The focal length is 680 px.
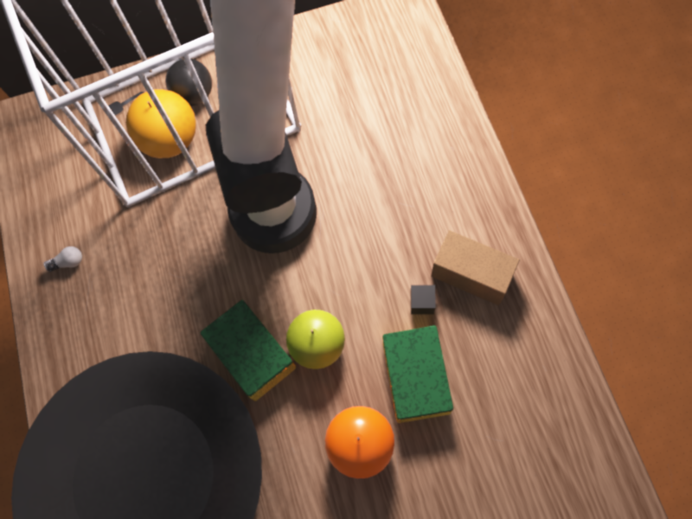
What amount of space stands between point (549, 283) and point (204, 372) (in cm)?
39.0

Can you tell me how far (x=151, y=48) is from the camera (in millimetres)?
1008

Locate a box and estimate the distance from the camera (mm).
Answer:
(474, 267), 718 mm

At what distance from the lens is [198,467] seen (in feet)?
2.31

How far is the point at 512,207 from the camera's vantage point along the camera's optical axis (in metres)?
0.79

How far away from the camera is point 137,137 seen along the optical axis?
0.78 m

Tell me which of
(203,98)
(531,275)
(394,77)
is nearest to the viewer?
(203,98)

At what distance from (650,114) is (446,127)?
41.17 inches

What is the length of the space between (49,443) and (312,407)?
27.7 centimetres

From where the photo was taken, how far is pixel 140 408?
0.73 m

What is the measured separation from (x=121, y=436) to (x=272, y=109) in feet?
1.29

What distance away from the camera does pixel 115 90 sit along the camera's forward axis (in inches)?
34.07

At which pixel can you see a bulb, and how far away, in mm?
(64, 259), 773 mm

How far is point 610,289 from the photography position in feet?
4.95

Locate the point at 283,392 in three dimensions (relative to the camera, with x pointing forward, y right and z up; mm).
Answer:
(730, -67, -143)

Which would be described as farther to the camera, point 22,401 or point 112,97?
point 22,401

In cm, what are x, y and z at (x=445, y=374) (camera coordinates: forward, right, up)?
(69.3, 10.2, -11.7)

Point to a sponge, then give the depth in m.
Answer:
(417, 374), 0.694 m

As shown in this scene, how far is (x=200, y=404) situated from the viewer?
720mm

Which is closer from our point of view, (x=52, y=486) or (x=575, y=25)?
(x=52, y=486)
